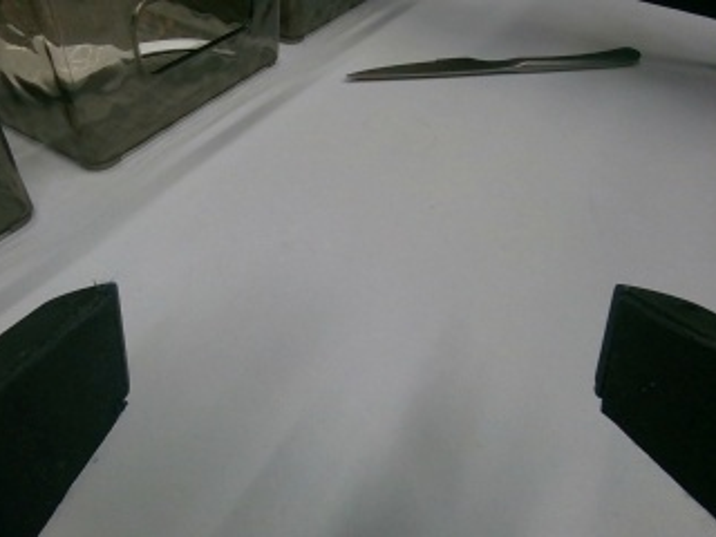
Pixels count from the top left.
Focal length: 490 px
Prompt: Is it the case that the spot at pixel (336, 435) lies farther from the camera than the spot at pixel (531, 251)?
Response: No

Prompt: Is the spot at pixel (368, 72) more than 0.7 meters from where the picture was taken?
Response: No

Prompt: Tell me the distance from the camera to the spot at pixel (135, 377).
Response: The range from the camera to the spot at pixel (135, 377) is 0.145 meters.

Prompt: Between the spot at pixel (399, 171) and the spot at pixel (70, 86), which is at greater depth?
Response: Comparing the spot at pixel (70, 86) and the spot at pixel (399, 171), the more distant object is the spot at pixel (399, 171).

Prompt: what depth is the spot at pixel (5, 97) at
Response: From the viewpoint of this photo, the spot at pixel (5, 97) is 0.200 meters away.

